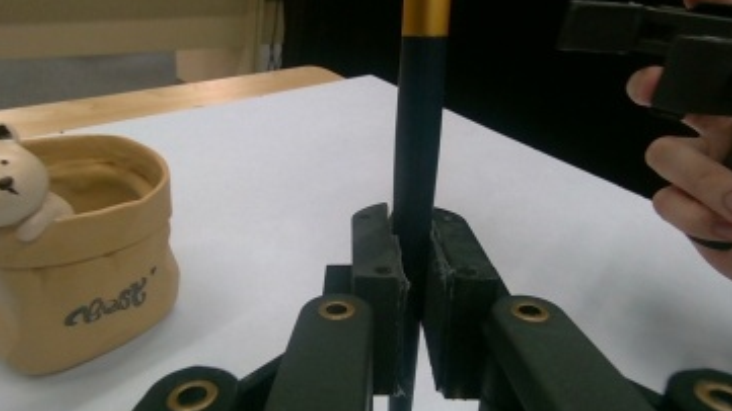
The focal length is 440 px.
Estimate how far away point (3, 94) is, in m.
1.764
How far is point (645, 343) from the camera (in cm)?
28.0
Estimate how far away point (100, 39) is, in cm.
139.8
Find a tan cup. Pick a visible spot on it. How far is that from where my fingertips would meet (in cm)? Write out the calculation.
Where the fingertips would meet: pixel (399, 246), depth ≈ 11.2 cm
Tan cup: pixel (71, 290), depth ≈ 16.6 cm
Forward = object depth − fingertip depth = 16.6 − 11.2 = 5.4 cm
Right of the fingertips ≈ -11.9 cm
Down from the fingertips ≈ 1.8 cm
Straight-line distance = √(forward² + right² + down²) = √(5.4² + (-11.9)² + 1.8²) = 13.2 cm
